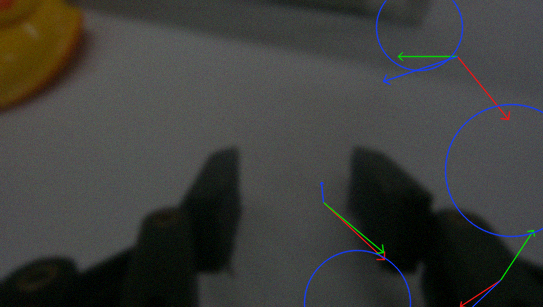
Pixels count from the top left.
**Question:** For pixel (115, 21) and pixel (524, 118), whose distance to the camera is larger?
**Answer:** Pixel (115, 21).

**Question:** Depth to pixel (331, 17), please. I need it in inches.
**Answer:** About 7 in.

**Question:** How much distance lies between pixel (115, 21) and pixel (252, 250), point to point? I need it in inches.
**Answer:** About 9 in.

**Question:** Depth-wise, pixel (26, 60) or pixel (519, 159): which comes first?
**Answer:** Pixel (519, 159).

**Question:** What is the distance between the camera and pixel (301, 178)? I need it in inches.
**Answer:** About 5 in.

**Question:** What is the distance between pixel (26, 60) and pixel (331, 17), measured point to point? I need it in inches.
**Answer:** About 8 in.

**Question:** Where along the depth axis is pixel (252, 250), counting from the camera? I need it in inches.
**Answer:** About 4 in.

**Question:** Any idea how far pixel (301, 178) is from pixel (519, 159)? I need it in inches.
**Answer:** About 3 in.

